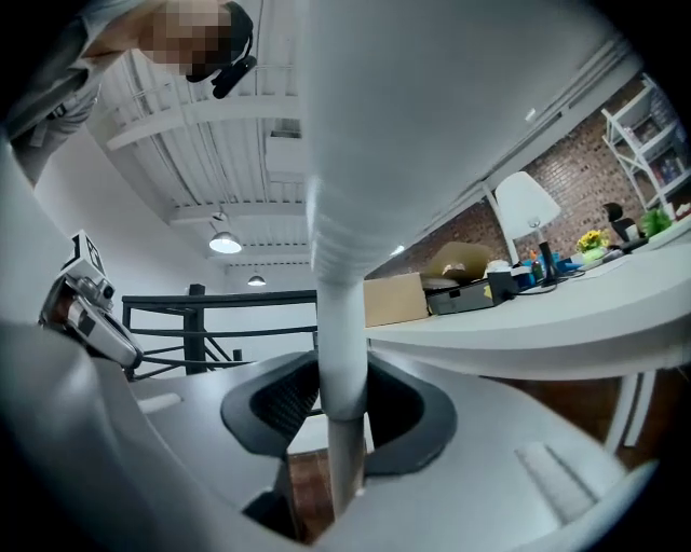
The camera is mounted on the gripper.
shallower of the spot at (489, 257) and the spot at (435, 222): The spot at (489, 257)
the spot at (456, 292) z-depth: 0.38 metres
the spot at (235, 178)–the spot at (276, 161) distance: 1.02 metres
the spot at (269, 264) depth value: 6.11 metres
